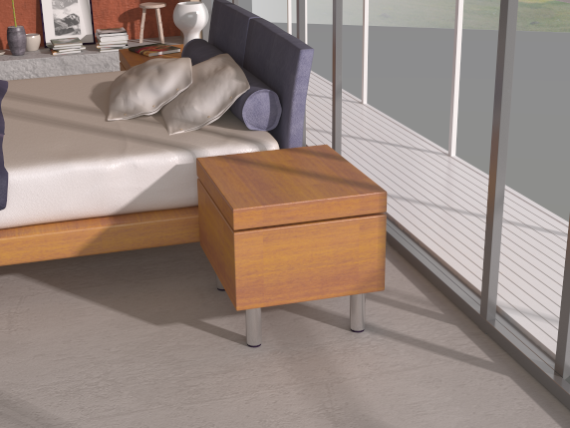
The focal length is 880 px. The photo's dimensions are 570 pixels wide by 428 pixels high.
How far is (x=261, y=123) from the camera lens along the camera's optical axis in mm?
3910

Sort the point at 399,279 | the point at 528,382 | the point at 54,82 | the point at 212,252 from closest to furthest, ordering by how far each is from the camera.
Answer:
the point at 528,382 < the point at 212,252 < the point at 399,279 < the point at 54,82

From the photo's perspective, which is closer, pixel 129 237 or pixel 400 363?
pixel 400 363

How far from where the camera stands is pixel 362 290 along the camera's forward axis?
3.27m

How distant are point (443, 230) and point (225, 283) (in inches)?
50.0

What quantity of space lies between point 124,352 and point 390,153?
250 cm

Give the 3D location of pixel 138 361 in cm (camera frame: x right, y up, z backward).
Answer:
(-53, -53, -317)

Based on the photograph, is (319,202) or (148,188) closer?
(319,202)

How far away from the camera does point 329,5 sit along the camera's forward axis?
2472cm

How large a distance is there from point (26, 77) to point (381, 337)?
498 centimetres

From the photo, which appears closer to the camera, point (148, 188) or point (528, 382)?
point (528, 382)

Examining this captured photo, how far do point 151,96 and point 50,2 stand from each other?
396cm

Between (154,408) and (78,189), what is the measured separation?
3.55ft

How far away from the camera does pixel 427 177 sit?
4.83m

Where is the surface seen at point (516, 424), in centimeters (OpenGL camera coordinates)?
(71, -65, -283)

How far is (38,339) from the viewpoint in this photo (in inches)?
131

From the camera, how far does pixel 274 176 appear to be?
3.34 metres

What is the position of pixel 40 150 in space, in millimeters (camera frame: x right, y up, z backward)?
(-1044, 272, -3694)

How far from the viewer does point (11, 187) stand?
348 cm

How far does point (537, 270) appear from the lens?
3704 millimetres

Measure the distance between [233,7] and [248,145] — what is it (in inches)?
55.3

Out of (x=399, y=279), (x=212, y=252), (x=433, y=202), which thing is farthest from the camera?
(x=433, y=202)

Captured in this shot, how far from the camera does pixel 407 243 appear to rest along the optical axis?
402cm
